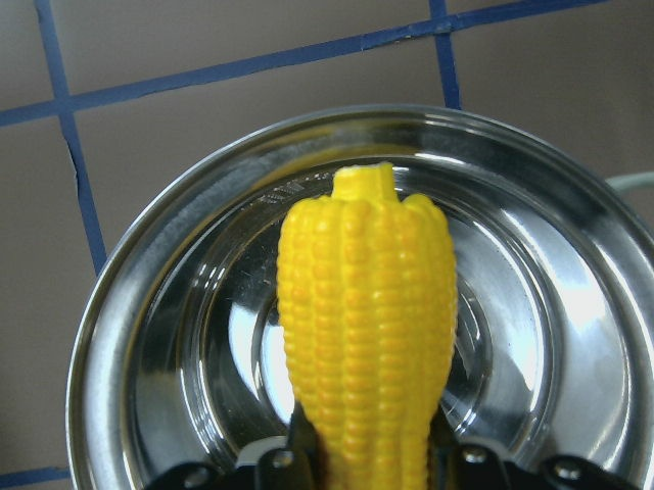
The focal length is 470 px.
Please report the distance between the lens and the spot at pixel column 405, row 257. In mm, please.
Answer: Its depth is about 119 mm.
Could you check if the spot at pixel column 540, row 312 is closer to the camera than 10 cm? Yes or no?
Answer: no
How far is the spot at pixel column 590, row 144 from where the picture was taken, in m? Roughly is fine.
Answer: 0.29 m from the camera.
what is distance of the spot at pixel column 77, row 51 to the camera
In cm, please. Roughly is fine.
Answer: It's 30 cm away.
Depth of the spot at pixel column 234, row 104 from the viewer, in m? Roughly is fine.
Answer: I'd say 0.30 m.
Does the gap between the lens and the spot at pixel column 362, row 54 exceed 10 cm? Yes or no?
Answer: yes
